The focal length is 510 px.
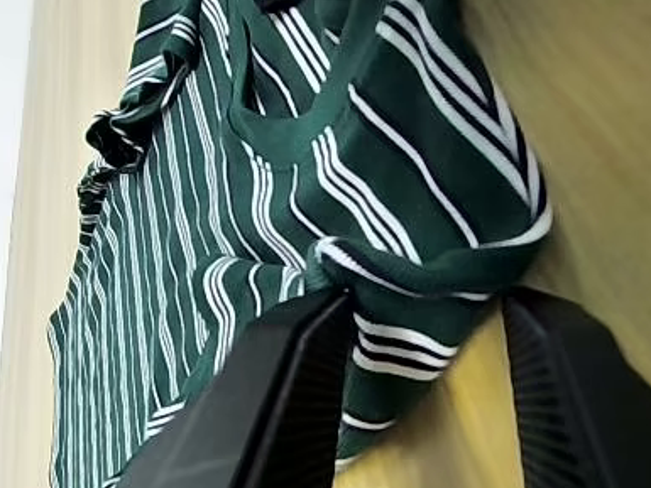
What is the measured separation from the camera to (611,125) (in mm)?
90

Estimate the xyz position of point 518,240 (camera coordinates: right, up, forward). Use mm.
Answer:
(38, 1, 96)

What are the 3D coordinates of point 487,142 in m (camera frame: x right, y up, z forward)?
(0.035, 0.022, 0.106)

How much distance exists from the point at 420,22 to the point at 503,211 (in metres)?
0.048

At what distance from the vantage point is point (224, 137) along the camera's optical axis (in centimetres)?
22.2

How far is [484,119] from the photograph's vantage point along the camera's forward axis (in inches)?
4.23

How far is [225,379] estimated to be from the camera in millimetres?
70

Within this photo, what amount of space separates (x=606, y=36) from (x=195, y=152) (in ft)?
0.647

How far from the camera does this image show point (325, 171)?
137 mm

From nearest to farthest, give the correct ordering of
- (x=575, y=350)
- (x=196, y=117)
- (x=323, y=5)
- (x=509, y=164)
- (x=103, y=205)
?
(x=575, y=350)
(x=509, y=164)
(x=323, y=5)
(x=196, y=117)
(x=103, y=205)

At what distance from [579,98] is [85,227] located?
36.6 centimetres

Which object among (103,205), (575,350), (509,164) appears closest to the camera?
(575,350)

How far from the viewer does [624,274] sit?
0.281ft

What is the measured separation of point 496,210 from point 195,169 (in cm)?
17.8

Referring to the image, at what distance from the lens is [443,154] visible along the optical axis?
11.1cm

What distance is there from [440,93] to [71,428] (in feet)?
1.214

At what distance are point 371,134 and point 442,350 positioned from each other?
53mm

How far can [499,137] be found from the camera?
106 mm

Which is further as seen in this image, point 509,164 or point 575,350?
point 509,164

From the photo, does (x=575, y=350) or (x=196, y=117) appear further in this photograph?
(x=196, y=117)

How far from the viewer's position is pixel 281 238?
167 millimetres

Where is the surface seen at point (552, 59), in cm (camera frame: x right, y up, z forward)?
(4.8, 3.9, 10.2)

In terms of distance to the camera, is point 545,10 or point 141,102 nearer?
point 545,10
